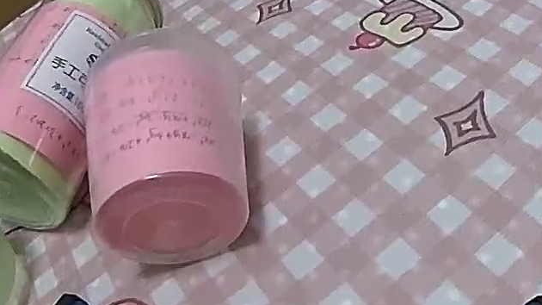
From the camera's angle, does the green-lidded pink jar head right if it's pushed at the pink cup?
yes
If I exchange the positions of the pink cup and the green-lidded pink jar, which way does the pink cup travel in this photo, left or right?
left
